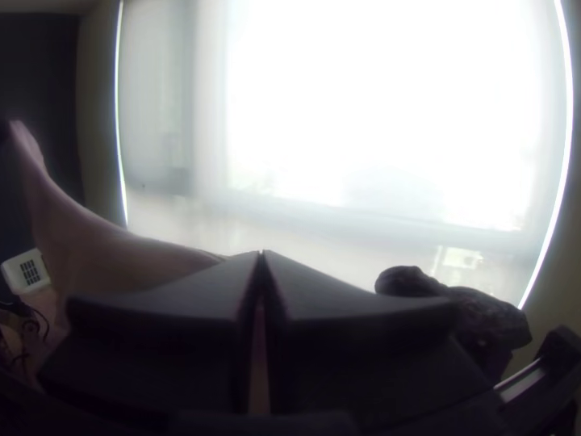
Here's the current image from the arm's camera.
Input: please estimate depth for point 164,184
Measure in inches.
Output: 45.8 inches.
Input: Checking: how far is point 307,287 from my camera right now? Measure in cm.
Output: 5.8 centimetres.
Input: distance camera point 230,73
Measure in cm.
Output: 86.3 centimetres.
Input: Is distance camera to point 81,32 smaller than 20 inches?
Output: Nope.
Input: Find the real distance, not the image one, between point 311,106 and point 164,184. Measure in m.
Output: 0.765 metres.
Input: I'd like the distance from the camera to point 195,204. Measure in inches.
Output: 44.1 inches.
